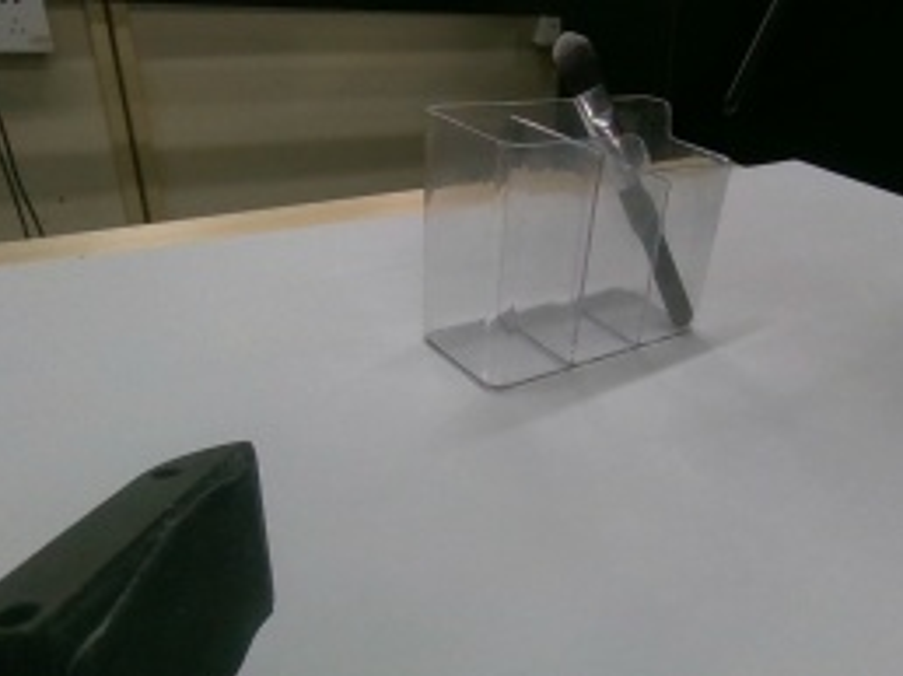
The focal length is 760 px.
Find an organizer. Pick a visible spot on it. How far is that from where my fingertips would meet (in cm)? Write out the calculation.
Where the fingertips would meet: pixel (612, 471), depth ≈ 11.4 cm
Organizer: pixel (568, 218), depth ≈ 28.9 cm
Forward = object depth − fingertip depth = 28.9 − 11.4 = 17.5 cm
Right of the fingertips ≈ -0.2 cm
Down from the fingertips ≈ -8.4 cm
Straight-line distance = √(forward² + right² + down²) = √(17.5² + (-0.2)² + (-8.4)²) = 19.4 cm
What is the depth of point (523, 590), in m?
0.224
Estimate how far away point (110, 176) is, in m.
1.320
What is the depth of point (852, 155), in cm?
106.3
